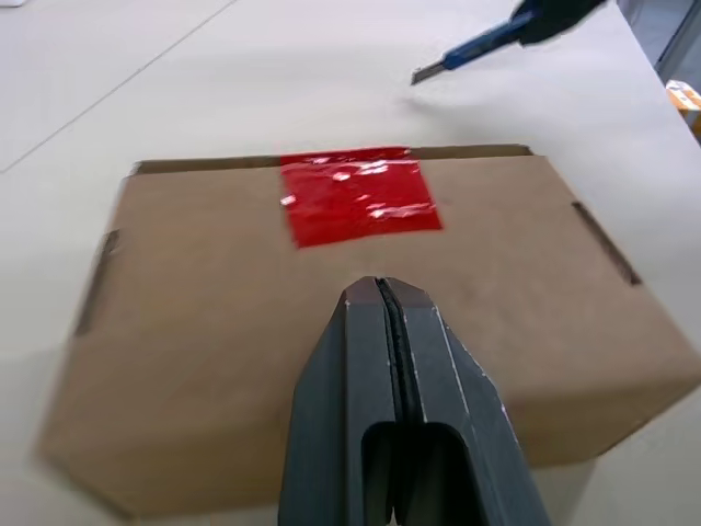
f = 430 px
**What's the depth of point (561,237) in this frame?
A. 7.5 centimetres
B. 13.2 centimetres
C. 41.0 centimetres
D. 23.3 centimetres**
B

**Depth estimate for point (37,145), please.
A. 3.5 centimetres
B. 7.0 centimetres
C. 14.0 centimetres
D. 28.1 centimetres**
D

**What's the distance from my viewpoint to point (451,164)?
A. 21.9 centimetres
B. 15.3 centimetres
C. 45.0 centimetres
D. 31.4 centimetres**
B

